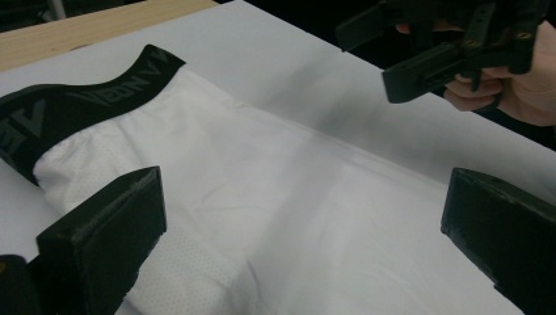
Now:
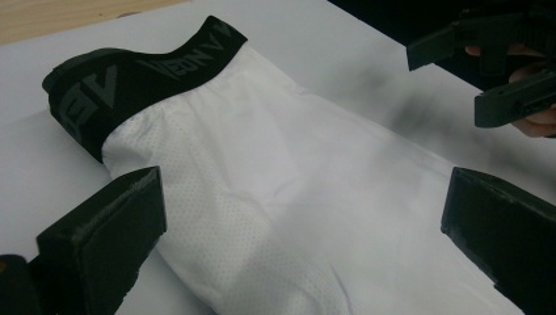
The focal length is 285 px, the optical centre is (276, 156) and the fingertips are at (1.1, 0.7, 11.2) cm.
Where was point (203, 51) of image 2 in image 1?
[141, 77]
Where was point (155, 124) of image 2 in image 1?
[80, 147]
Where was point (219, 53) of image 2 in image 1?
[156, 77]
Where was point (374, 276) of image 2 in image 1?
[289, 265]
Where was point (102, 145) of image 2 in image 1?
[33, 170]
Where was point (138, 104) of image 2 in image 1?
[65, 131]
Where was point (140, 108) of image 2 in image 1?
[67, 135]
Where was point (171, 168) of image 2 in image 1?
[93, 185]
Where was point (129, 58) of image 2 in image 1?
[58, 92]
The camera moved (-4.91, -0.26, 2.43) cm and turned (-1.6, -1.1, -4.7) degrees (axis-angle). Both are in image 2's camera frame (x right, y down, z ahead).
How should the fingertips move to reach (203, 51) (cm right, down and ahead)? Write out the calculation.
Match in image 1: (141, 77)
Lens distortion: small
Without the rotation = (141, 77) rotated by (1.6, 1.1, 4.7) degrees = (154, 58)
Parallax in x = 154 − 203 = -49 px
Pixels from centre = 154 − 276 = -122 px
Depth = (focal length × move right − pixels from centre × move ahead) / parallax = (285 × (-4.91) − (-122) × 2.43) / (-49) = (-1399.35 − (-296.46)) / (-49) = -1102.89 / (-49) = 22.5 cm
Right of the camera = (x − centre x) × depth / focal length = (203 − 276) × 22.5 / 285 = -5.8 cm
Down from the camera = (y − centre y) × depth / focal length = (51 − 156) × 22.5 / 285 = -8.3 cm
From the fingertips = (right, down, depth) − fingertips = (-5.8, -8.3, 22.5) − (1.1, 0.7, 11.2) = (-6.9, -9.0, 11.3) cm
Between the fingers? no
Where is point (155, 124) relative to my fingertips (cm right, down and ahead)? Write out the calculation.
Match in image 1: (80, 147)
Lens distortion: small
Without the rotation = (80, 147) rotated by (1.6, 1.1, 4.7) degrees = (89, 124)
Parallax in x = 89 − 155 = -66 px
Pixels from centre = 89 − 276 = -187 px
Depth = (focal length × move right − pixels from centre × move ahead) / parallax = (285 × (-4.91) − (-187) × 2.43) / (-66) = (-1399.35 − (-454.41)) / (-66) = -944.94 / (-66) = 14.3 cm
Right of the camera = (x − centre x) × depth / focal length = (155 − 276) × 14.3 / 285 = -6.1 cm
Down from the camera = (y − centre y) × depth / focal length = (124 − 156) × 14.3 / 285 = -1.6 cm
From the fingertips = (right, down, depth) − fingertips = (-6.1, -1.6, 14.3) − (1.1, 0.7, 11.2) = (-7.2, -2.3, 3.1) cm
Between the fingers? no
